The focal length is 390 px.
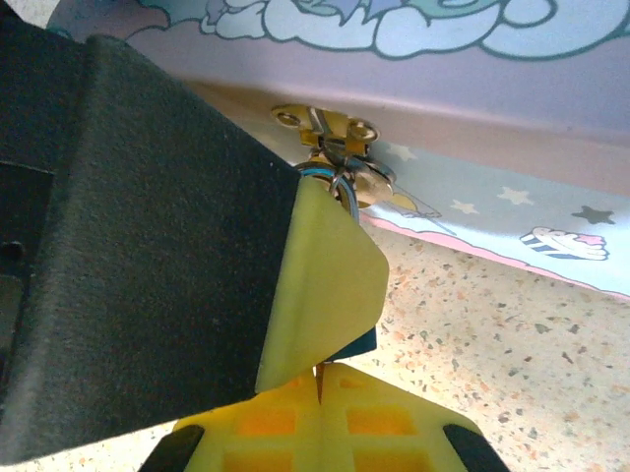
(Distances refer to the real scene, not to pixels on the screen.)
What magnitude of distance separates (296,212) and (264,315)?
1.7cm

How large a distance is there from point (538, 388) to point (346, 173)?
0.11 m

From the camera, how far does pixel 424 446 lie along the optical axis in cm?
5.8

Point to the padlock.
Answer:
(366, 182)

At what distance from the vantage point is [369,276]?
80mm

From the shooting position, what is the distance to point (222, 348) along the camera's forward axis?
0.189ft

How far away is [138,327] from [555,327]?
137 mm

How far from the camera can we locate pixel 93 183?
0.05 metres

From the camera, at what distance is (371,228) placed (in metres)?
0.16

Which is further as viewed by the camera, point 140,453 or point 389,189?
point 140,453

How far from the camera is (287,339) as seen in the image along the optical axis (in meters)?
0.06

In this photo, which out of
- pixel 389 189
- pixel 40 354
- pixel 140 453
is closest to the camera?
pixel 40 354

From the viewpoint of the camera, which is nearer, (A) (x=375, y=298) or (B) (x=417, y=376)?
(A) (x=375, y=298)

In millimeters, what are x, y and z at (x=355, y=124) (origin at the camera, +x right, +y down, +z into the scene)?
(7, -21, 71)

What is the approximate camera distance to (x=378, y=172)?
9.0 centimetres

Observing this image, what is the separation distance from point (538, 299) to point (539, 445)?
5.0 centimetres

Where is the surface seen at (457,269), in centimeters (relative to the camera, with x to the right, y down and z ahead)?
(5.4, 1.1, 14.7)

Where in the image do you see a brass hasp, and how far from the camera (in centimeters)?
(325, 123), 7.5 centimeters

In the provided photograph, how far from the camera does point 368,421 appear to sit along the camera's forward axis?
73mm
